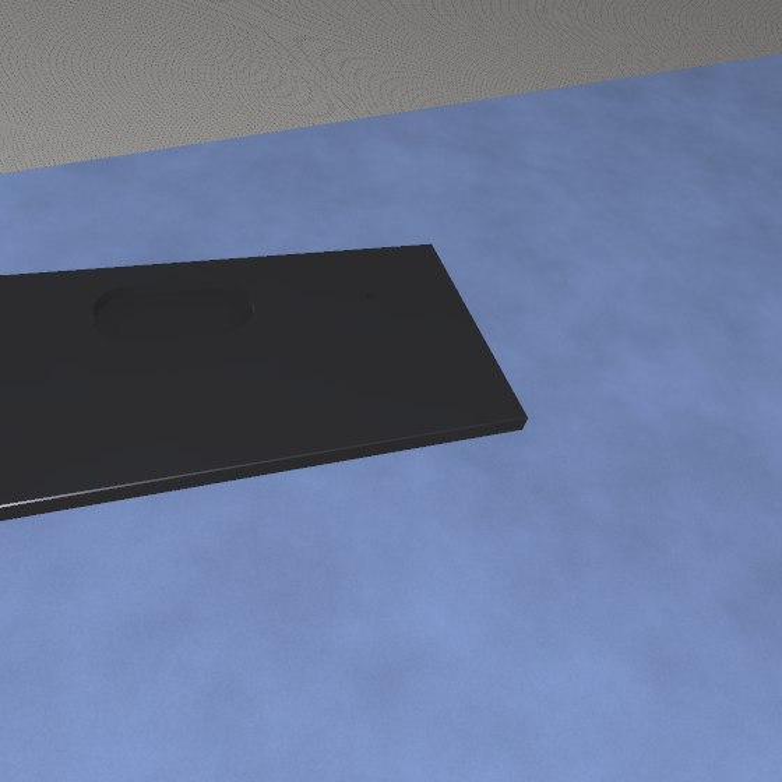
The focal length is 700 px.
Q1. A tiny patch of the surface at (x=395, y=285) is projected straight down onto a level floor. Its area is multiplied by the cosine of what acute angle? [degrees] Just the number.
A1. 0

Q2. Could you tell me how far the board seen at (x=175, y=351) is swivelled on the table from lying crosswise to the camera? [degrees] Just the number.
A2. 18

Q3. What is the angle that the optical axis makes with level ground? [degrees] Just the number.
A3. 48

